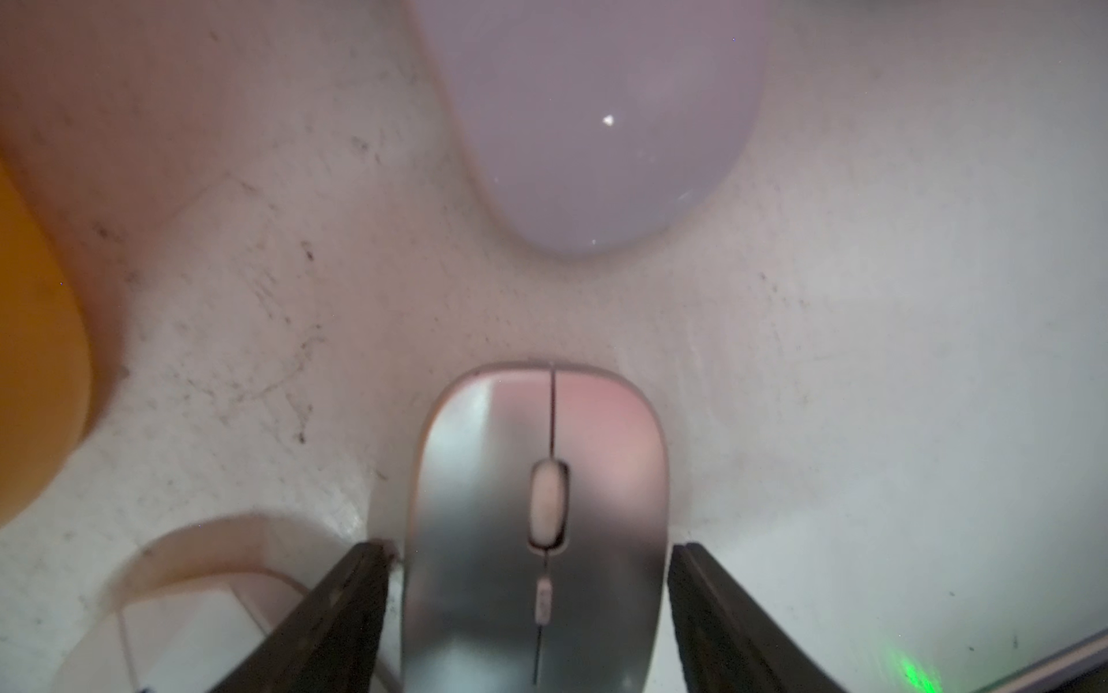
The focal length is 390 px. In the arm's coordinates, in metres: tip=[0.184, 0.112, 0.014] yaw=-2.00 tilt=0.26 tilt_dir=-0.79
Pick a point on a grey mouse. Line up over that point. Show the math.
Grey mouse: at (540, 492)
Where the gripper would land: (541, 567)
Offset right in the image ≈ -0.001 m
Offset up in the image ≈ 0.022 m
Image right, in the arm's axes = (cos(yaw), sin(yaw)) = (cos(-2.00), sin(-2.00)) = (-0.416, -0.909)
Image up, in the arm's axes = (-sin(yaw), cos(yaw)) = (0.909, -0.416)
Move = offset right × image right + offset up × image up = -0.001 × (-0.416, -0.909) + 0.022 × (0.909, -0.416) = (0.020, -0.008) m
New position = tip + move = (0.184, 0.112) + (0.020, -0.008) = (0.204, 0.104) m
Length of the move = √(0.020² + (-0.008)²) = 0.022 m
Lined up already (within 0.02 m)? 0.022 ≥ 0.02, so no
